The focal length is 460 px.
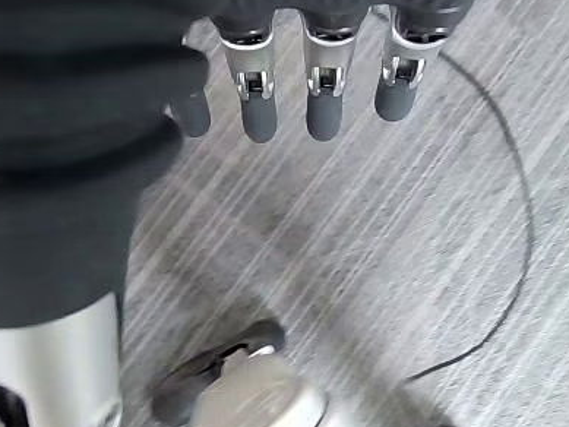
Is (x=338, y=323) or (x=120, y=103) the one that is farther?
(x=338, y=323)

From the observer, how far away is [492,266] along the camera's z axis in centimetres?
61.3

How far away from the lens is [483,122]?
609mm

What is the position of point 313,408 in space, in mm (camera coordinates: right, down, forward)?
(18, 122, 291)

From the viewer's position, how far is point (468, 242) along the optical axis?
611 mm

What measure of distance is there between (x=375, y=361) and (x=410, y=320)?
0.07m

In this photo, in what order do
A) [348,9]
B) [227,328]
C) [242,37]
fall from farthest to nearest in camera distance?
[227,328] > [242,37] > [348,9]

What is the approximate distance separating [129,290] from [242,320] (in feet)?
0.49

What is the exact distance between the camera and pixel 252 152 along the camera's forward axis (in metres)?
0.59

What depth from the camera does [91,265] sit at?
0.06m

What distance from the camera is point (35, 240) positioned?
0.06 meters

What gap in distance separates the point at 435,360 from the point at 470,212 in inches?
7.86

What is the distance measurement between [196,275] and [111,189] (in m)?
0.55

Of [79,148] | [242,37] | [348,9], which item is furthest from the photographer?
[242,37]

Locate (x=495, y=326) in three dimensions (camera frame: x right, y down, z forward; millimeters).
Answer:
(278, 150, 615)

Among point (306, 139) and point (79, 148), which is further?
point (306, 139)

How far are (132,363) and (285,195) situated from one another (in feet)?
0.95

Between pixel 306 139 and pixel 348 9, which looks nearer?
pixel 348 9

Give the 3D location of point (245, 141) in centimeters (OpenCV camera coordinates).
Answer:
(-5.1, -9.4, 59.3)

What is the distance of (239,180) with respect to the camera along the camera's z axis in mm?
592

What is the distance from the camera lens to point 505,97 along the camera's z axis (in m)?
0.61

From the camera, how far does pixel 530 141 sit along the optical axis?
2.007ft

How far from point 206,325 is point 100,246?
55.3 cm
